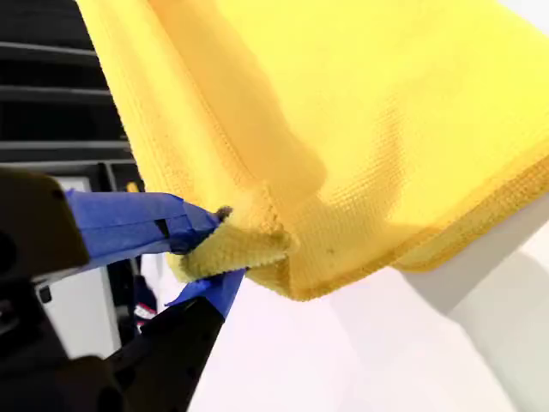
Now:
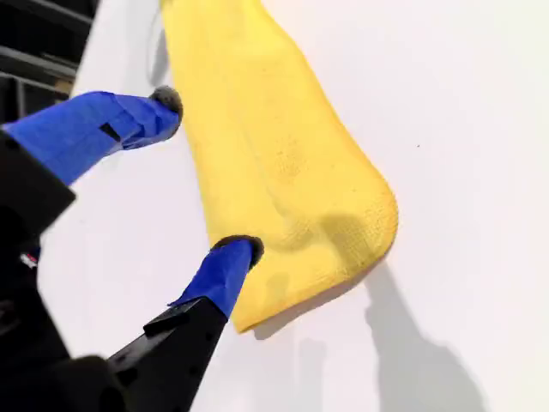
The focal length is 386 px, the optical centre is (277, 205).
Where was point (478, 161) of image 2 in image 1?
out of view
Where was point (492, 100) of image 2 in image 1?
out of view
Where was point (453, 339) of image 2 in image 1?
out of view
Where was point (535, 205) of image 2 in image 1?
out of view
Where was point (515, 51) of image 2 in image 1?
out of view
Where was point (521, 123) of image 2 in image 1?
out of view
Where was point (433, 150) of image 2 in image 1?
out of view
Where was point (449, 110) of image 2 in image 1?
out of view
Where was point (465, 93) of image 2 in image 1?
out of view
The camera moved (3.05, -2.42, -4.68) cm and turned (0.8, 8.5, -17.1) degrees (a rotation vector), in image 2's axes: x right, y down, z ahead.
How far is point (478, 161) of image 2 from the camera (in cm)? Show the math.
In image 1: out of view, so can't triangulate
Depth ≈ 16.8 cm
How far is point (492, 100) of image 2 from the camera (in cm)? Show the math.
In image 1: out of view, so can't triangulate
Depth ≈ 16.4 cm
